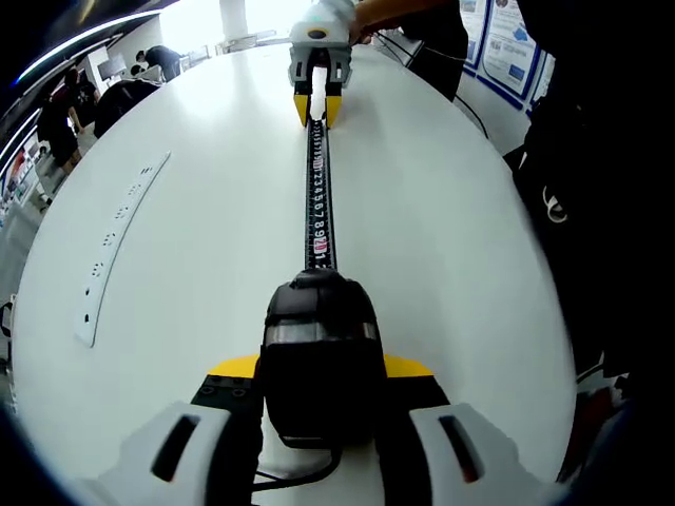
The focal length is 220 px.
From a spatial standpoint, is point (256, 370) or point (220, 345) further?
point (220, 345)

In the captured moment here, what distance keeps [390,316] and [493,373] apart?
10.9 cm

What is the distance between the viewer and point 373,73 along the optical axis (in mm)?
488

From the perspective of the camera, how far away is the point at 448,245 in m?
0.186

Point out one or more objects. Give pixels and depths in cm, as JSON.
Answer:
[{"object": "black tape measure", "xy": [320, 337], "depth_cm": 7.3}]

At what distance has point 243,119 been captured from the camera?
294 millimetres

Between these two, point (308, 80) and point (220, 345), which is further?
point (308, 80)

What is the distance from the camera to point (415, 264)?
0.573 ft

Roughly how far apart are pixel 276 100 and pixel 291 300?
0.407m

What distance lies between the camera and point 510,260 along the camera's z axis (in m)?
0.181

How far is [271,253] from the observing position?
175 mm

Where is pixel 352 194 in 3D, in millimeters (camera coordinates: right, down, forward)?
(22, -60, 210)

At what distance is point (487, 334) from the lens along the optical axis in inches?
5.67

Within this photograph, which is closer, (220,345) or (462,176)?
(220,345)

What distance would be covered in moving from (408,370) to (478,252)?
0.520ft

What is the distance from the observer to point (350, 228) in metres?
0.190

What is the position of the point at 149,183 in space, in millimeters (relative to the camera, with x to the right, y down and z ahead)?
(-249, -99, 219)

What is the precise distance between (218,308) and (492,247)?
0.859ft
